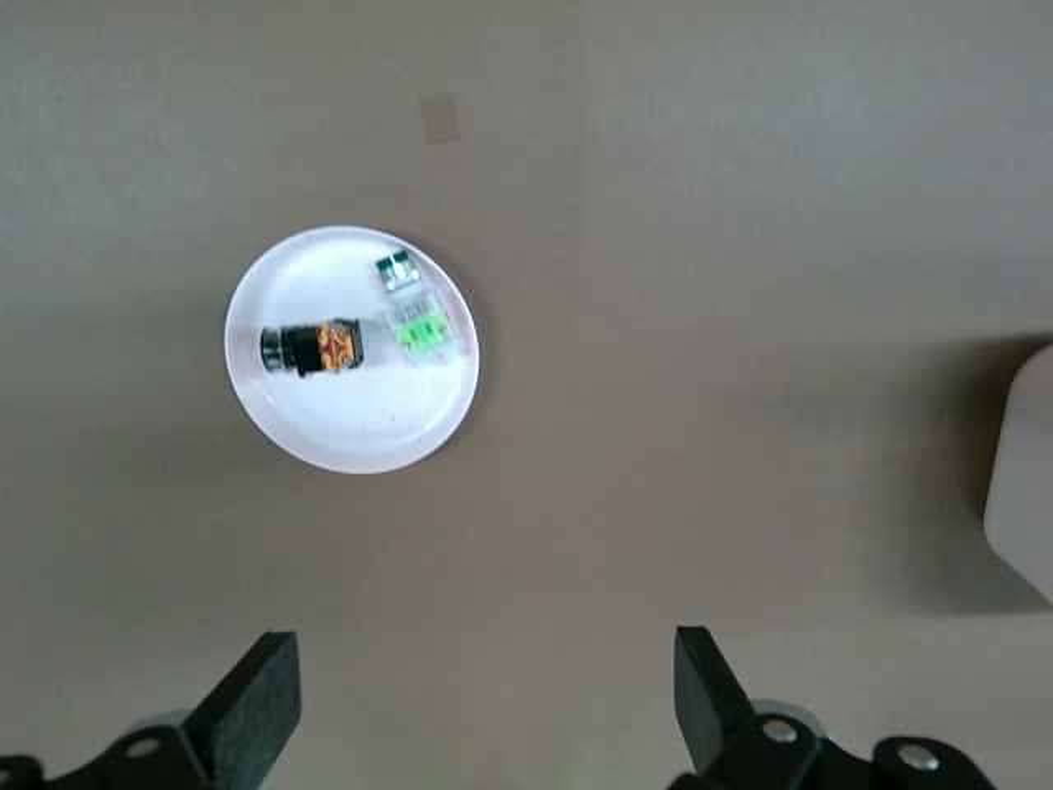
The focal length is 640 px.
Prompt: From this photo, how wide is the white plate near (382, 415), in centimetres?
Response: 18.5 centimetres

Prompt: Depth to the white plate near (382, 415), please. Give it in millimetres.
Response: 500 millimetres

